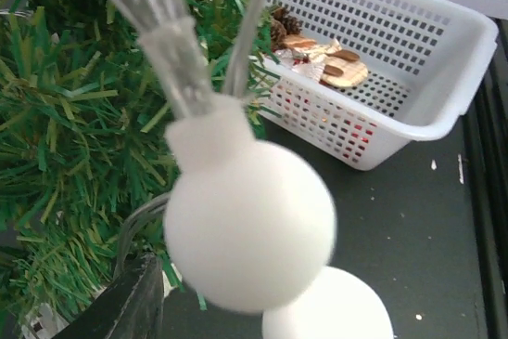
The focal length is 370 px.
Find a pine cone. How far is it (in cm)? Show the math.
Pixel: (278, 32)
Edge pixels: (278, 21), (278, 48)
Size in pixels = 48 - 21 = 27 px
Physical size: about 3.7 cm
Distance from the camera = focal length * physical size / size in pixels = 370 * 3.7 / 27 = 50.7 cm
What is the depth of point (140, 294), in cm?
7.0
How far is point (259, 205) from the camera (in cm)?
6.0
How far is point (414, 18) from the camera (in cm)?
46.1
